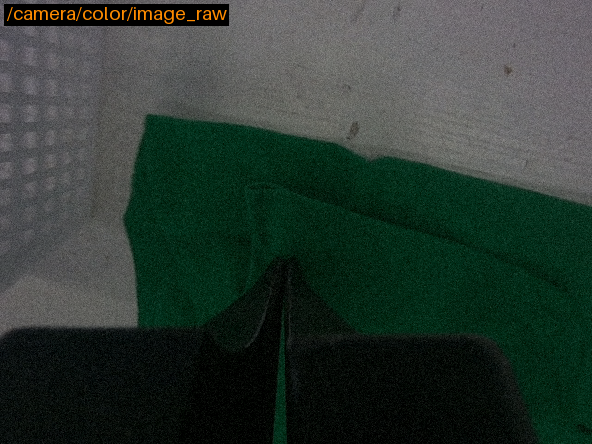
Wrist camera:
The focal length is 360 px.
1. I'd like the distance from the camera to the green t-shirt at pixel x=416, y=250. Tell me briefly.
17.1 centimeters or so.
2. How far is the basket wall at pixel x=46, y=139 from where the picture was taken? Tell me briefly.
Maybe 15.5 centimeters.
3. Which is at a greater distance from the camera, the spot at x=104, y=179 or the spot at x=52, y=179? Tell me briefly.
Farther: the spot at x=104, y=179
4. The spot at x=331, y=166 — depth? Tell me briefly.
17.6 centimeters, roughly.
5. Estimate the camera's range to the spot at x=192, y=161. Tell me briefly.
It's roughly 18.6 centimeters from the lens.
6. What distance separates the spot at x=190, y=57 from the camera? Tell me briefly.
18.1 centimeters from the camera.
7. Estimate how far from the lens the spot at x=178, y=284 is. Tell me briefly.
It's roughly 21.3 centimeters from the lens.
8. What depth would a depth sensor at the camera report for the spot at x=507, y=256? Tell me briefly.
Estimated at 16.6 centimeters.
